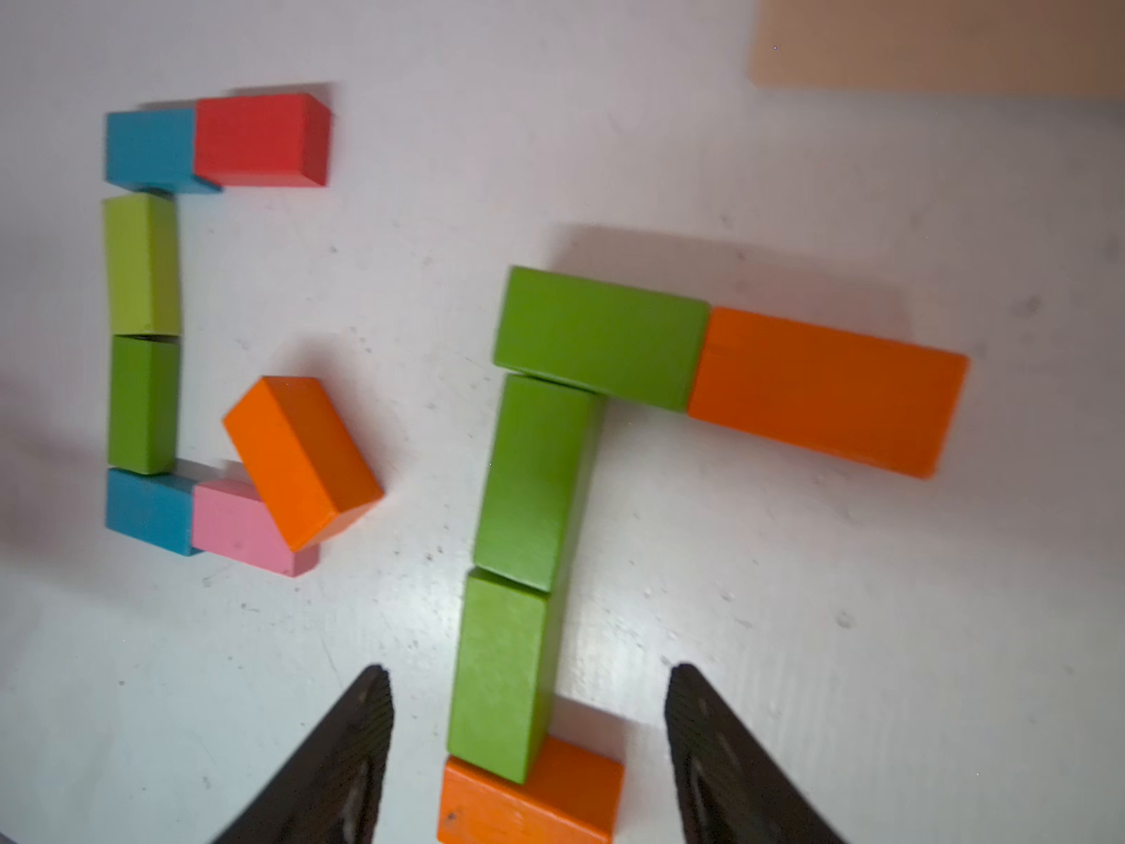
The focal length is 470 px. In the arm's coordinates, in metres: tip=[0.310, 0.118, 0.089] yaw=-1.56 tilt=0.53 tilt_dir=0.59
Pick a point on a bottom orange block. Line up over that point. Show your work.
Bottom orange block: pixel (563, 807)
Going straight down, the gripper lands at: (605, 563)
Error right in the picture ≈ -0.009 m
Error up in the picture ≈ -0.068 m
Picture right, in the arm's axes = (cos(yaw), sin(yaw)) = (cos(-1.56), sin(-1.56)) = (0.011, -1.000)
Picture up, in the arm's axes = (-sin(yaw), cos(yaw)) = (1.000, 0.011)
Move = error right · picture right + error up · picture up = -0.009 · (0.011, -1.000) + (-0.068) · (1.000, 0.011) = (-0.068, 0.008) m
Target = tip + move = (0.310, 0.118) + (-0.068, 0.008) = (0.242, 0.126) m
Distance to move = √((-0.068)² + 0.008²) = 0.068 m
Lined up to begin with (within 0.02 m)? 0.068 ≥ 0.02, so no
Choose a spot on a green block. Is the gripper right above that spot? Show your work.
Green block: pixel (605, 338)
Going straight down, the gripper lands at: (605, 563)
Error right in the picture ≈ 0.004 m
Error up in the picture ≈ 0.072 m
Picture right, in the arm's axes = (cos(yaw), sin(yaw)) = (cos(-1.56), sin(-1.56)) = (0.011, -1.000)
Picture up, in the arm's axes = (-sin(yaw), cos(yaw)) = (1.000, 0.011)
Move = error right · picture right + error up · picture up = 0.004 · (0.011, -1.000) + 0.072 · (1.000, 0.011) = (0.072, -0.003) m
Target = tip + move = (0.310, 0.118) + (0.072, -0.003) = (0.382, 0.115) m
Distance to move = √(0.072² + (-0.003)²) = 0.072 m
Lined up (within 0.02 m)? 0.072 ≥ 0.02, so no
